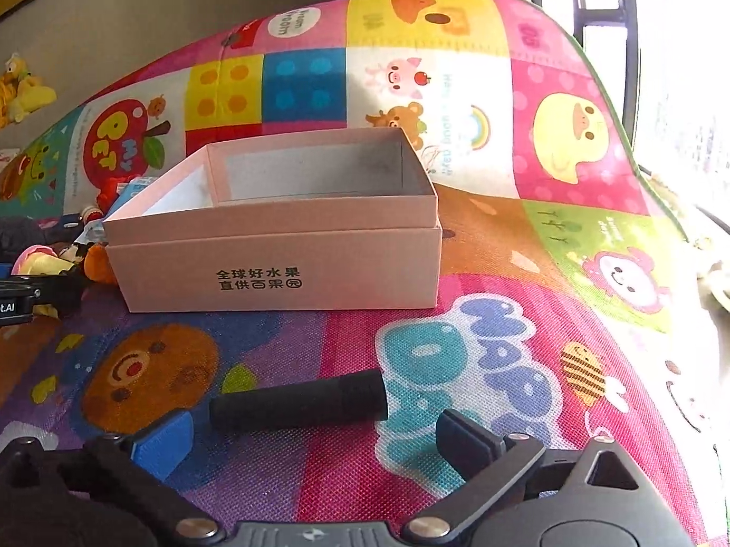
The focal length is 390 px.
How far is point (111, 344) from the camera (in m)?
0.23
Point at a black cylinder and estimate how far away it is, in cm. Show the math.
Location: (356, 397)
Endpoints: (209, 410), (385, 394)
Apparent size = sqrt((385 - 209)^2 + (410 - 394)^2) = 177 px
Physical size ≈ 7.3 cm
Distance = focal length * physical size / apparent size = 390 * 7.3 / 177 = 16.1 cm
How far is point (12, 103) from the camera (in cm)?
95.2
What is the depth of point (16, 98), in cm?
95.2
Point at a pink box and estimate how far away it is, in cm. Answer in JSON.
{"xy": [327, 218], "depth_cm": 19.6}
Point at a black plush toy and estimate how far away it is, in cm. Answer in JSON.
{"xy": [1, 240], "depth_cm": 28.8}
